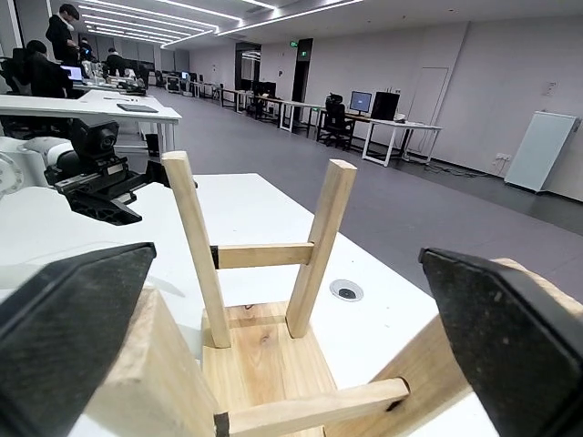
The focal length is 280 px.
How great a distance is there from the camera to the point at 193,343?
337 millimetres

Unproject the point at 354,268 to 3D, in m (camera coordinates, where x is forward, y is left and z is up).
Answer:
(0.523, -0.123, -0.063)

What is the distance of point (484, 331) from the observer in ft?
0.210

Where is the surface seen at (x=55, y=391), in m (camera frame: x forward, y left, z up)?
(0.055, 0.047, -0.032)

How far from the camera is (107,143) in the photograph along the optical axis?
0.326 meters

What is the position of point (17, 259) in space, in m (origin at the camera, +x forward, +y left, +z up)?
(0.437, 0.433, -0.039)

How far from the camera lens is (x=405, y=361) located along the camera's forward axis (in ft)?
0.598

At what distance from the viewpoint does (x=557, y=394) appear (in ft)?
0.148

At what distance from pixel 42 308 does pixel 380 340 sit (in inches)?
15.18

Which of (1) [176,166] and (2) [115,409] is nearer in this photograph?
(2) [115,409]

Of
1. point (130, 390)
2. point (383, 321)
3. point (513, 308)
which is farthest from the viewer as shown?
point (383, 321)

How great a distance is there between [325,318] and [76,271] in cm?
36.9

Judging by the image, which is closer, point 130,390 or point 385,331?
point 130,390

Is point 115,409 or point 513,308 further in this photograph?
point 115,409

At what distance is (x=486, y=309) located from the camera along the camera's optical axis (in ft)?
0.208

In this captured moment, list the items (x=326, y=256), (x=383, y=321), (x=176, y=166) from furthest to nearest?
(x=383, y=321)
(x=326, y=256)
(x=176, y=166)

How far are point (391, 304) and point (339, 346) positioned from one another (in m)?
0.137

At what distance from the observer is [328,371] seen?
0.303m

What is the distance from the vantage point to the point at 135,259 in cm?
8.8

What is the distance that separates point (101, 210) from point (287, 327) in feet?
0.874

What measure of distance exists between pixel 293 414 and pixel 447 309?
0.122 m

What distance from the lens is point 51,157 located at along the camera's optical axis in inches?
13.21

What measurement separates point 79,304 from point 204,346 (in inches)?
11.03
